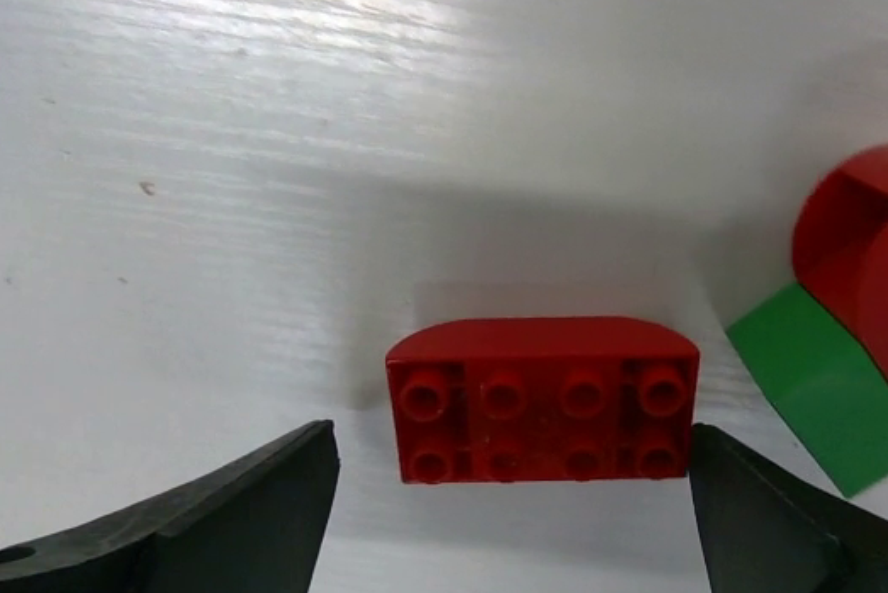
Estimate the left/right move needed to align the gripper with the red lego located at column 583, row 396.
15 mm to the right
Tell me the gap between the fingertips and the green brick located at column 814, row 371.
65 mm
